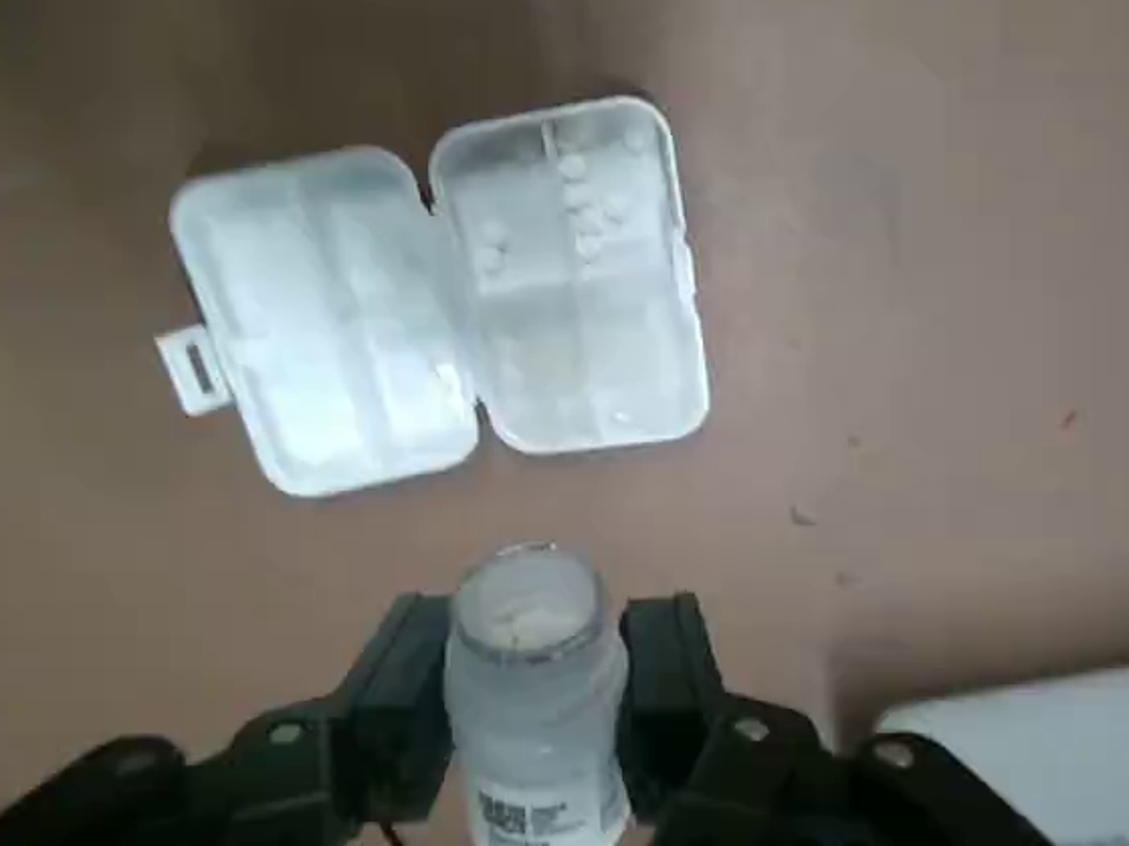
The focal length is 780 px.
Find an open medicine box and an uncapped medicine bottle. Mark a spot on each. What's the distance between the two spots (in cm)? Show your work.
Open medicine box: at (326, 328), depth ≈ 25.7 cm
Uncapped medicine bottle: at (528, 721), depth ≈ 11.0 cm
Offset across the image ≈ 10.3 cm
Depth offset = 25.7 − 11.0 = 14.7 cm
Distance = √(offset across the image² + depth offset²) = √(10.3² + 14.7²) = 17.9 cm
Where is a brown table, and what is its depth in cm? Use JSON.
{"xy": [954, 134], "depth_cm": 24.6}
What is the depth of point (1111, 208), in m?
0.254
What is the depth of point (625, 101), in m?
0.223
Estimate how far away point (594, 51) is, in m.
0.238
